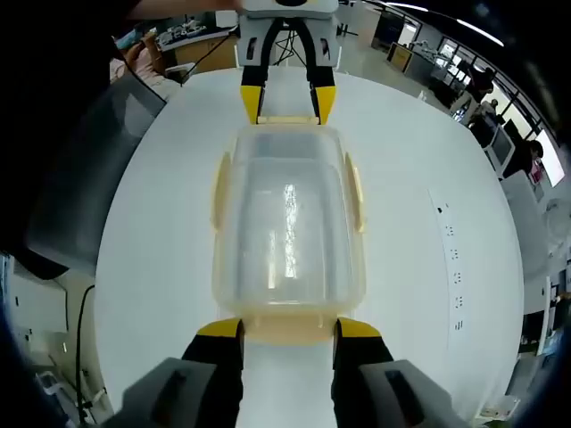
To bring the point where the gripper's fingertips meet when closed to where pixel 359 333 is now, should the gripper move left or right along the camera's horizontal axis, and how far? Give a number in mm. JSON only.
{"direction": "right", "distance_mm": 26}

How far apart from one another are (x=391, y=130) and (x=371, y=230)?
263mm

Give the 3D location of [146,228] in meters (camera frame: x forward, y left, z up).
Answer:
(0.211, 0.198, 0.000)

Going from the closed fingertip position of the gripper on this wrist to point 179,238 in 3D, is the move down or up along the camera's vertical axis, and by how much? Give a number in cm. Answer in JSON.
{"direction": "up", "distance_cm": 4.3}

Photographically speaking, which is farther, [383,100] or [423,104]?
[423,104]

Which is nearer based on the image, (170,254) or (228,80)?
(170,254)

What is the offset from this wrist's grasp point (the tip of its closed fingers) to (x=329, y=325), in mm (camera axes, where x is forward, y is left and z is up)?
(-25, -15, -5)

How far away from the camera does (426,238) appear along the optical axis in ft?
0.772

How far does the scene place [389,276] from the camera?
0.211 meters

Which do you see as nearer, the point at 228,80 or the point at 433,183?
the point at 433,183

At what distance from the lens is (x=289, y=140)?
0.621 ft

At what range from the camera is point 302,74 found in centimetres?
39.9

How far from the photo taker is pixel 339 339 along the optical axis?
80 mm

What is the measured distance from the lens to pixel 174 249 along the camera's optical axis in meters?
0.205

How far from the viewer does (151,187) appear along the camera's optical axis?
23.5 centimetres

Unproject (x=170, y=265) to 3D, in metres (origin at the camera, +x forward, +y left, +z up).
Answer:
(0.197, 0.144, -0.046)

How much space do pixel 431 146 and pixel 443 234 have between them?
0.248 metres

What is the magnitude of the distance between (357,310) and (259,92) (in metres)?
0.258

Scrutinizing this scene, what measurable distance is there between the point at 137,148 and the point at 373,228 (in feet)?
1.490

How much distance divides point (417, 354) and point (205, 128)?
1.649ft

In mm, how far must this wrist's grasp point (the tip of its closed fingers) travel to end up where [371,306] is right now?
120

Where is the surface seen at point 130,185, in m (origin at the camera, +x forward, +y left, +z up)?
(0.234, 0.270, 0.074)

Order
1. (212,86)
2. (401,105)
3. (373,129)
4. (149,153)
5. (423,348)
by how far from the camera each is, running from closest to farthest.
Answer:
(423,348) < (149,153) < (373,129) < (212,86) < (401,105)

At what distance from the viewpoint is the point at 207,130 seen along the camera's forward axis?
28.4 centimetres

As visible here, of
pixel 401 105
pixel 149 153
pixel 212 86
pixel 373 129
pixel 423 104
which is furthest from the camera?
pixel 423 104

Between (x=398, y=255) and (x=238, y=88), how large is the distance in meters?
0.475

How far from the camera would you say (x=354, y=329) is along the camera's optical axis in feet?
0.282
